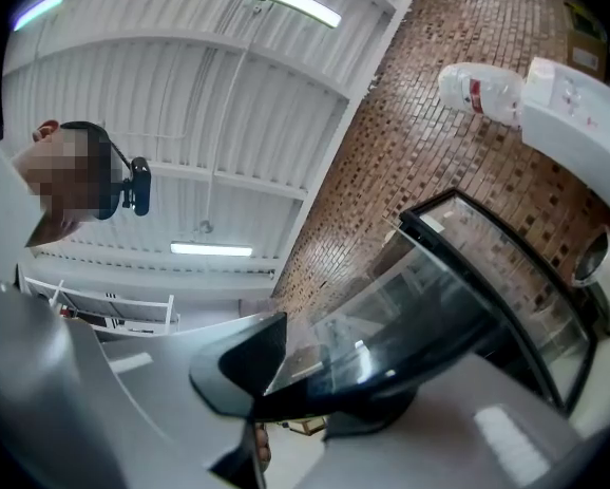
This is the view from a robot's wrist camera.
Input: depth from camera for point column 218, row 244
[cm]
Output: It's roughly 209.0 centimeters from the lens.
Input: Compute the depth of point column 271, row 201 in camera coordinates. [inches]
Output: I'd estimate 92.9 inches.
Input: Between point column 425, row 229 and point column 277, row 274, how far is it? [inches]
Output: Estimated: 111.6 inches.
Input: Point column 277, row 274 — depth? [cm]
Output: It's about 308.3 centimeters away.
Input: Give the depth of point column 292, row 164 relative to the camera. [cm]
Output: 209.0 centimeters or so.
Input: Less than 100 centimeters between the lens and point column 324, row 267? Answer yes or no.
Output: no
